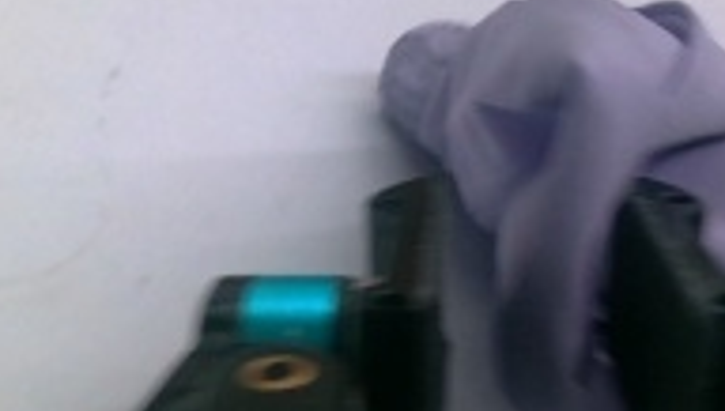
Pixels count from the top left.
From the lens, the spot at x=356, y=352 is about 3.3 inches away.
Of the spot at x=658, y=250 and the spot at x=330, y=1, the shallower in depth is the spot at x=658, y=250.
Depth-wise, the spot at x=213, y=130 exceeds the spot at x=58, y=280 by 1.7 inches.
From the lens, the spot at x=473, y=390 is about 6.4 inches away.
